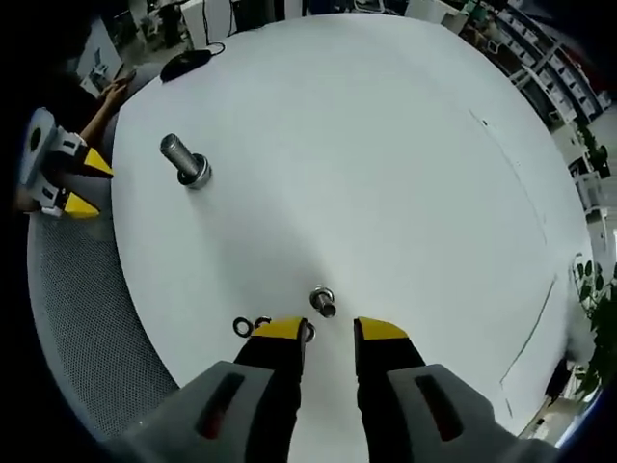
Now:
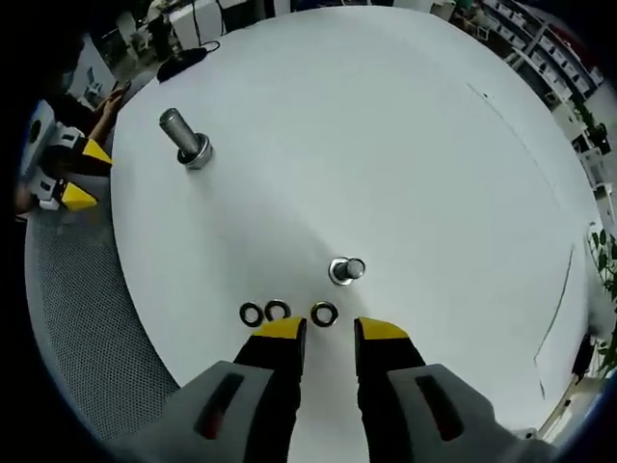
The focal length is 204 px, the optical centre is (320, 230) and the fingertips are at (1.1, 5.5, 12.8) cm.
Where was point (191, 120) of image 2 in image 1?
[190, 135]
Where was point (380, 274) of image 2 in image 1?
[370, 289]
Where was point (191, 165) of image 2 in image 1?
[191, 186]
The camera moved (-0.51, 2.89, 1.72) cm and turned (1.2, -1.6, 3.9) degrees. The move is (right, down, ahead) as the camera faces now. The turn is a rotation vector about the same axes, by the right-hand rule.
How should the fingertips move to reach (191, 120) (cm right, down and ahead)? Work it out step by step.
Match in image 1: (190, 135)
Lens distortion: too large to triangulate
Depth ≈ 18.6 cm
Right of the camera ≈ -15.9 cm
Down from the camera ≈ -13.6 cm
From the fingertips = (right, down, depth) - fingertips = (-15.9, -13.6, 18.6) - (1.1, 5.5, 12.8) = (-17.0, -19.1, 5.8) cm
Between the fingers? no
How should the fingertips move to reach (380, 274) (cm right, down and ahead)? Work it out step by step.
Match in image 1: (370, 289)
Lens distortion: too large to triangulate
Depth ≈ 14.6 cm
Right of the camera ≈ 4.5 cm
Down from the camera ≈ 3.3 cm
From the fingertips = (right, down, depth) - fingertips = (4.5, 3.3, 14.6) - (1.1, 5.5, 12.8) = (3.4, -2.2, 1.8) cm
Between the fingers? no
